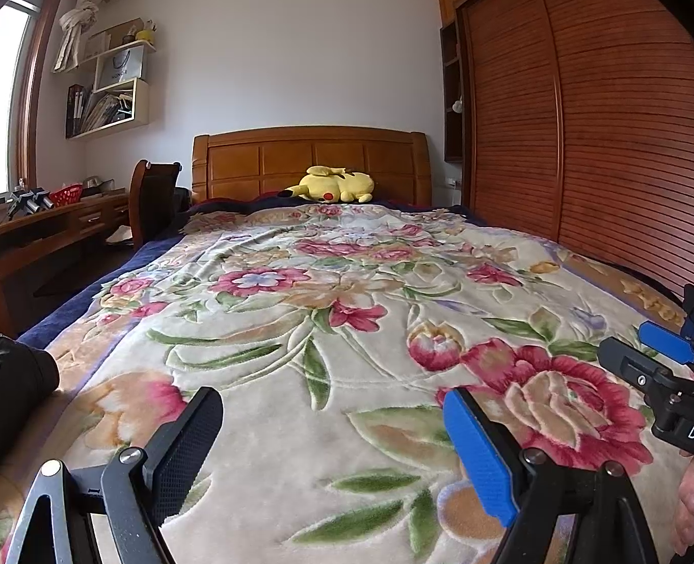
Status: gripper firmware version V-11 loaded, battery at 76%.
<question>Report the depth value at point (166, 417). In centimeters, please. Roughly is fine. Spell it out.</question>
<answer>twenty-four centimetres</answer>
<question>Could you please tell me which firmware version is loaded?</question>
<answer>Version V-11.</answer>
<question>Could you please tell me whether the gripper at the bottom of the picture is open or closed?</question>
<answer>It is open.</answer>
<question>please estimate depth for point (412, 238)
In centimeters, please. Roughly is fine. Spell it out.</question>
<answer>one hundred three centimetres</answer>
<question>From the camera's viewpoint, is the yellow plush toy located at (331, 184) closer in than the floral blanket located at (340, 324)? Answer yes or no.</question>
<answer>no</answer>
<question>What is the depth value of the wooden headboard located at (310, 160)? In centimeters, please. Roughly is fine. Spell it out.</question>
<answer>one hundred sixty-eight centimetres</answer>
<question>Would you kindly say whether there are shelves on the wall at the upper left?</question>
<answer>Yes, there are.</answer>
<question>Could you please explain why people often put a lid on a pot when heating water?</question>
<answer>A lid keeps heat and steam in, so the water warms up faster and uses less energy.</answer>
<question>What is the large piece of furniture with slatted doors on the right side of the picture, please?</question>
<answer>It is a reddish-brown wooden wardrobe with sliding-style doors.</answer>
